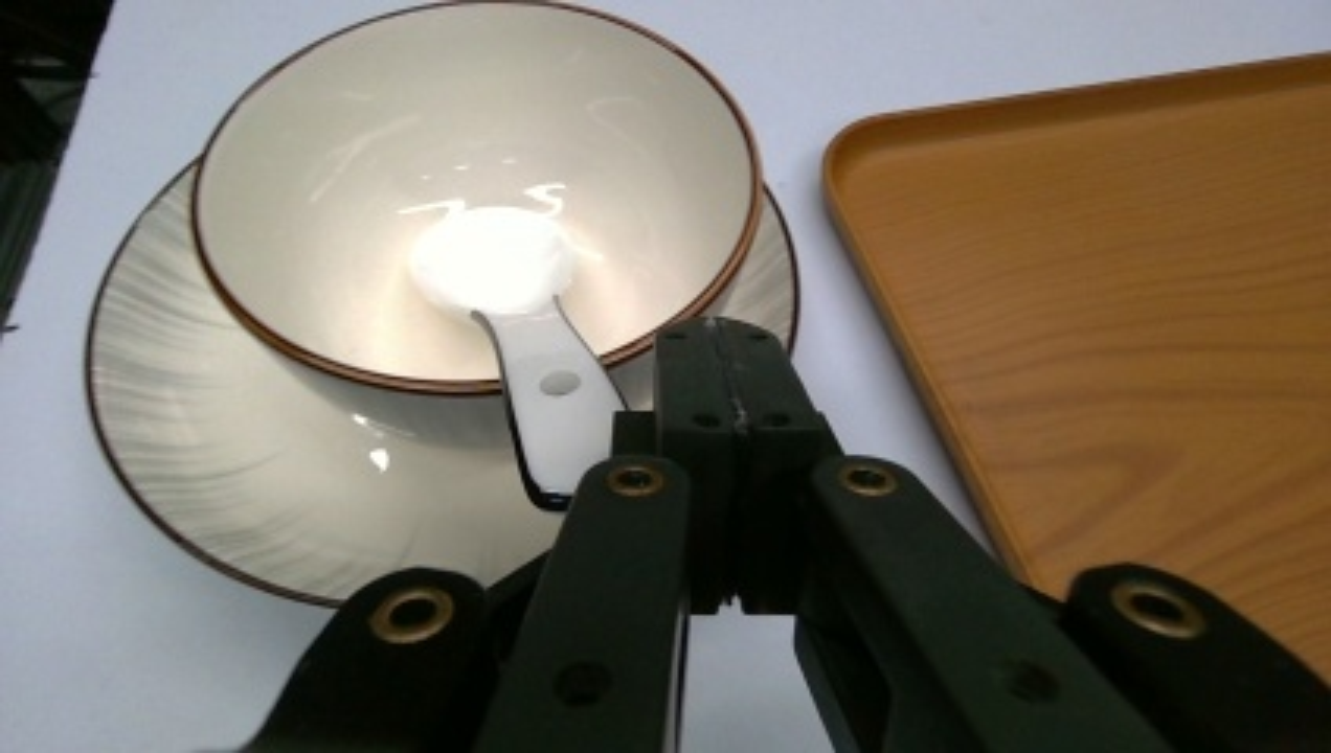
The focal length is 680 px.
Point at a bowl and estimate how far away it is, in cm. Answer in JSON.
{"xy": [528, 108], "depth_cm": 17.9}
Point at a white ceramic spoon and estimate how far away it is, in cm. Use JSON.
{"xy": [547, 365], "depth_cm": 11.9}
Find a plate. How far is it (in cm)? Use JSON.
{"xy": [315, 487], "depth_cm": 16.8}
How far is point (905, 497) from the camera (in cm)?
7.3
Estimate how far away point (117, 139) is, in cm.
24.7
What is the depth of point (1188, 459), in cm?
18.7
